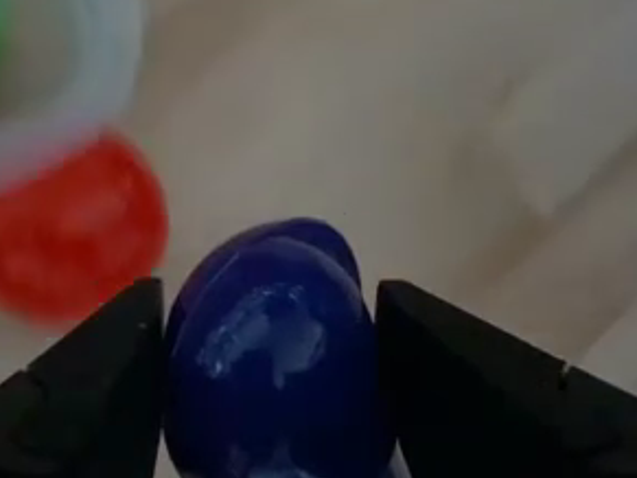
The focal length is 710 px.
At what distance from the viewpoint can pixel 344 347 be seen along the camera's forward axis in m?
0.100

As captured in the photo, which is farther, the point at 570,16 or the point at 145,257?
the point at 570,16

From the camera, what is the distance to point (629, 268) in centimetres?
28.7

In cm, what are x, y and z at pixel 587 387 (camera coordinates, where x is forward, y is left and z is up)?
(7.7, -2.6, -1.5)

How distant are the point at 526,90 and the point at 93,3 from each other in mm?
154

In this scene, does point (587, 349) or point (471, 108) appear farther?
point (587, 349)

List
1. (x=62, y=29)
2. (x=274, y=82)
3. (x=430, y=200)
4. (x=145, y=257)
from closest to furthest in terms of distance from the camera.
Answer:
(x=145, y=257)
(x=62, y=29)
(x=274, y=82)
(x=430, y=200)

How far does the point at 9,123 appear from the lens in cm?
18.9

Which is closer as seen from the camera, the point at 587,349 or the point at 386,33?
the point at 386,33

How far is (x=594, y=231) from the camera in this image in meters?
0.279

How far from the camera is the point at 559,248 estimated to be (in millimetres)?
273

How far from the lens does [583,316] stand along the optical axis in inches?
11.01

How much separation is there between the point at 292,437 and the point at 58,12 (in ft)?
0.491

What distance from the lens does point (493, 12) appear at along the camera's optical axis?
254 mm

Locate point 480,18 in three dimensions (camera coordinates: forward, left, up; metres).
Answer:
(0.252, -0.055, 0.077)

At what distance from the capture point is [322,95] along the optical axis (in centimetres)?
22.9

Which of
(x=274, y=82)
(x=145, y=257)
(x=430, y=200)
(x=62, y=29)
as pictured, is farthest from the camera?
(x=430, y=200)

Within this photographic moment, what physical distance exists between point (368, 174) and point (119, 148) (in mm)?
94

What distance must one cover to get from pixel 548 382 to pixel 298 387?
0.033 m

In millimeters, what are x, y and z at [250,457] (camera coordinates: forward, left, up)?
(96, 9, -29)

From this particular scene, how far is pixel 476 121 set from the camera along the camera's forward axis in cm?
25.4

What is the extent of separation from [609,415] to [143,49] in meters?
0.170
